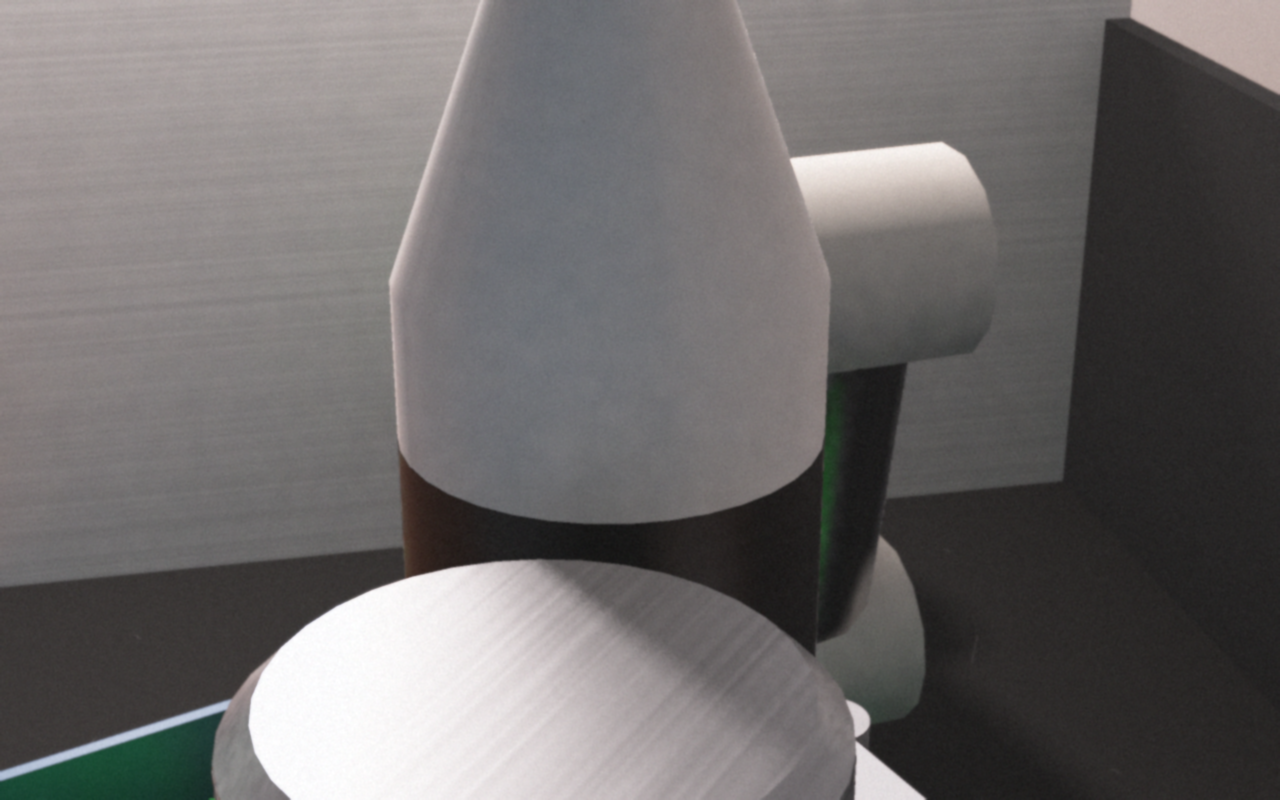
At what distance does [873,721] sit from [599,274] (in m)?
0.834

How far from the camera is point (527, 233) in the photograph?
0.817ft

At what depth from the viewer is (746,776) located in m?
0.193

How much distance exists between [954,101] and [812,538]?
1.250 meters

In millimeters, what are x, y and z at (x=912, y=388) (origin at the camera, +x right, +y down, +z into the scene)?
(213, -9, 1576)

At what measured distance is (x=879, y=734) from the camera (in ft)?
4.260

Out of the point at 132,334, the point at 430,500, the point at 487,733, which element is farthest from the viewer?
the point at 132,334

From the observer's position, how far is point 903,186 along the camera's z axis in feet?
2.932

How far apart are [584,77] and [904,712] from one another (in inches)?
33.19

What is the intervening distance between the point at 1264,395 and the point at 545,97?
113.7 cm

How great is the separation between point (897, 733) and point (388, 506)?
17.30 inches

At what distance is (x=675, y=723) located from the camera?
0.662 feet

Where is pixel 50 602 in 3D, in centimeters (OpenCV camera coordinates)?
(-42.6, 14.6, 145.7)

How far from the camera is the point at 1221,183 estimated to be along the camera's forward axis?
1337mm

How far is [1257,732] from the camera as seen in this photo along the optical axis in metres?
1.300

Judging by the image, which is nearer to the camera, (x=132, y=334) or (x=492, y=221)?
(x=492, y=221)

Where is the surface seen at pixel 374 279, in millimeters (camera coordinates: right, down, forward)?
(-191, -86, 1446)

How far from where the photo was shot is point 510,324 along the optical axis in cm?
25.0

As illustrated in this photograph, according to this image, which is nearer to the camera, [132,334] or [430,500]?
[430,500]

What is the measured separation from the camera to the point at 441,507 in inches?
10.53

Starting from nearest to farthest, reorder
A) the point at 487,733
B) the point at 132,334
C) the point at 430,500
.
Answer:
the point at 487,733 < the point at 430,500 < the point at 132,334

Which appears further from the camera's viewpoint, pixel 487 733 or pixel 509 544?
pixel 509 544

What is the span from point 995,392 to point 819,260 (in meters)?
1.349
